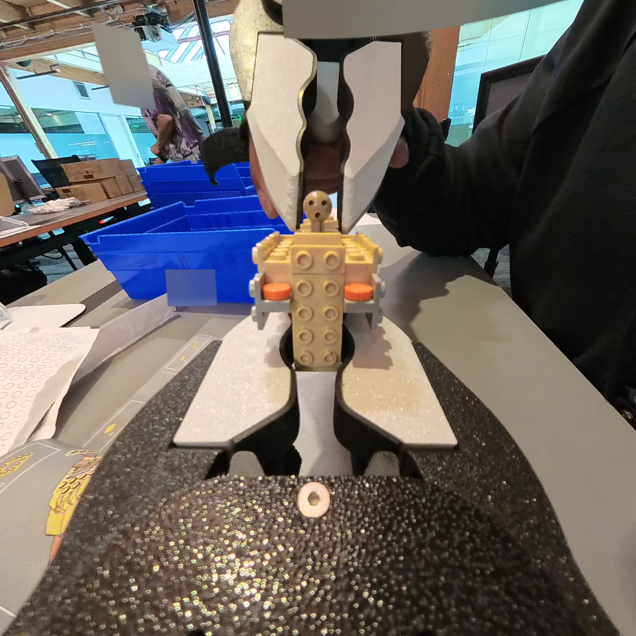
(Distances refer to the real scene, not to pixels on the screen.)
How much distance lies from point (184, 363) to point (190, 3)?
7.054m

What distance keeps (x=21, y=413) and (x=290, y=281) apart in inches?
10.80

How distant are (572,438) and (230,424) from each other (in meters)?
0.222

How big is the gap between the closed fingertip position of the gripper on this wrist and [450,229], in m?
0.290

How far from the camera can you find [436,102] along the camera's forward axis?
133.5 cm

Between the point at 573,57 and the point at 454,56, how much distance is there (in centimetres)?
150.6

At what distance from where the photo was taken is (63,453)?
0.163 metres

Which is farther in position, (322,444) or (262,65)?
(322,444)

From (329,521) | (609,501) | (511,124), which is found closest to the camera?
(329,521)

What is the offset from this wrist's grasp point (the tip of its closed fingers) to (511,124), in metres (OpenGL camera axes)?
(0.212, 0.200, -0.148)

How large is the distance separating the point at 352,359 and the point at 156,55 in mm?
7131

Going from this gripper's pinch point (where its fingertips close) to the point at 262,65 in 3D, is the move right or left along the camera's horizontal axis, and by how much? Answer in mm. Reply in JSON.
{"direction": "left", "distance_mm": 24}

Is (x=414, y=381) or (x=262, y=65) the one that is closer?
(x=414, y=381)

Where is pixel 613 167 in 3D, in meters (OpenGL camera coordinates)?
(0.215, 0.110, -0.194)

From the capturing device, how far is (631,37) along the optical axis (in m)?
0.193

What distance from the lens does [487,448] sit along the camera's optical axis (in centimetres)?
6.2

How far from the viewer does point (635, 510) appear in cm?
14.0

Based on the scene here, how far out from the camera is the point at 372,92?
0.387ft

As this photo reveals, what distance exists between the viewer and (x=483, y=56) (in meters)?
3.349

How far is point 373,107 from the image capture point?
0.116 metres

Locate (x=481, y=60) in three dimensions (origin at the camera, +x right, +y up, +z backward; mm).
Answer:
(2065, 3256, -3378)

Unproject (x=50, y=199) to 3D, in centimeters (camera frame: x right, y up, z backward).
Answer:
(-227.6, 100.6, -226.7)

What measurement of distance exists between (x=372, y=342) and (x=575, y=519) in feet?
0.517

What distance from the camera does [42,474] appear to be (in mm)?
149

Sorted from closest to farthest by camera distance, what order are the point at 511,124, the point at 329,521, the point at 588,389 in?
1. the point at 329,521
2. the point at 588,389
3. the point at 511,124

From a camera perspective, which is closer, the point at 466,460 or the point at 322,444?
the point at 466,460

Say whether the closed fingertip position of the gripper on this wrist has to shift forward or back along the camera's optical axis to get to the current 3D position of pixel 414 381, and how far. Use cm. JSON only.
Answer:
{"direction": "back", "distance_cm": 6.4}
